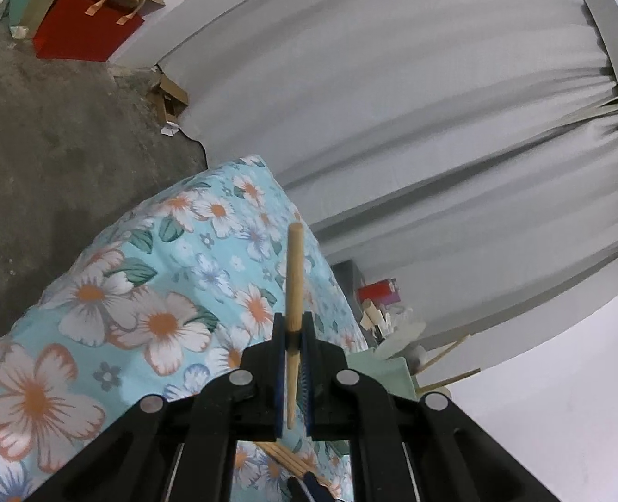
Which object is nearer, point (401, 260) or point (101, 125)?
point (101, 125)

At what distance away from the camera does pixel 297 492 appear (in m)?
0.201

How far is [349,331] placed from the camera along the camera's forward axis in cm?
51.1

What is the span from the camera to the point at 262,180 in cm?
44.2

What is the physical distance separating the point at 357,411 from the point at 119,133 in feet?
3.312

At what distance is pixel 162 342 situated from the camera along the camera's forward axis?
16.0 centimetres

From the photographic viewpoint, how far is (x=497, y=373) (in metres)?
1.160

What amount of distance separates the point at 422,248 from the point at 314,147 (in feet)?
2.347

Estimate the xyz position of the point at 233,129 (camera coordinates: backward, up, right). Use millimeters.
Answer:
(-1098, 519, -314)

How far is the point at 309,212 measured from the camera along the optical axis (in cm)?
116.1

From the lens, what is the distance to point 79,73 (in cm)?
56.7

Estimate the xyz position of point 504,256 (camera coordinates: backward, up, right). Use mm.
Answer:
(-1271, -27, 1060)

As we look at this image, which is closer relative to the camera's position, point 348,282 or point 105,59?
point 105,59

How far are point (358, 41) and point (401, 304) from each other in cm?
130.6

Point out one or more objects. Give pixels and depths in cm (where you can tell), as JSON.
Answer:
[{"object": "floral counter", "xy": [71, 313], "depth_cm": 11.9}, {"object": "single wooden chopstick", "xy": [293, 286]}]

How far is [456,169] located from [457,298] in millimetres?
765

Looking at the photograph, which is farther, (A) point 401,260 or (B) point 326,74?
(A) point 401,260

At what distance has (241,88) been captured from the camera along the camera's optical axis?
101.4 cm
